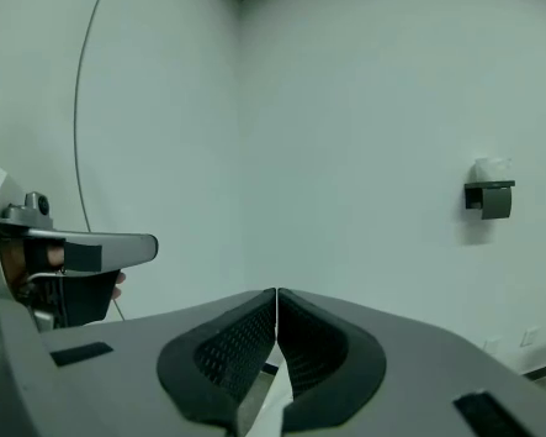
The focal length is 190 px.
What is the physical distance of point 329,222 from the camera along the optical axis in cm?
80.2

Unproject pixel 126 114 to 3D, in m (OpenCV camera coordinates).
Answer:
(-0.474, -0.321, 0.454)

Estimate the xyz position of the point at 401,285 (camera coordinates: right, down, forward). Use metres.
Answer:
(0.535, 0.294, 0.677)

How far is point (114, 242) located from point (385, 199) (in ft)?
2.662

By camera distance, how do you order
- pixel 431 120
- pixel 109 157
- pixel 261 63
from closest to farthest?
pixel 109 157
pixel 431 120
pixel 261 63

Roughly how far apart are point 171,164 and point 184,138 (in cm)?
12.7

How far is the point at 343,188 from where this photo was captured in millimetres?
758

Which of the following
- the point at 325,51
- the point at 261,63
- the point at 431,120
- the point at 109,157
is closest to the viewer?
the point at 109,157

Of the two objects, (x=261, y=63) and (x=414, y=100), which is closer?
(x=414, y=100)

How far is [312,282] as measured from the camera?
0.866 m

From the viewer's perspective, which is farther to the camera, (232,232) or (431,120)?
(232,232)

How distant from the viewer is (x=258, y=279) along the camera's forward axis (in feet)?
3.323

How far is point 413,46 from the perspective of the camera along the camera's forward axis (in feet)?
1.661

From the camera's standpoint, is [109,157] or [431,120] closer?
[109,157]

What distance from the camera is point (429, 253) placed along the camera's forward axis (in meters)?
0.614

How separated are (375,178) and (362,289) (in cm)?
48.4

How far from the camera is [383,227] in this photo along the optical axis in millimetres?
696

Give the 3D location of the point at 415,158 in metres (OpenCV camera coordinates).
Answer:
(0.570, -0.228, 0.604)

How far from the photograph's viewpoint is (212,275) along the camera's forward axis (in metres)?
0.806

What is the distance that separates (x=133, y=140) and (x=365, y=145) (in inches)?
34.10

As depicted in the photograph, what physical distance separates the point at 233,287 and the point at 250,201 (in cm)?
45.2

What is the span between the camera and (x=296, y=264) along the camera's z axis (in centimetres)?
89.7

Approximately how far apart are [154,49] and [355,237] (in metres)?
1.122
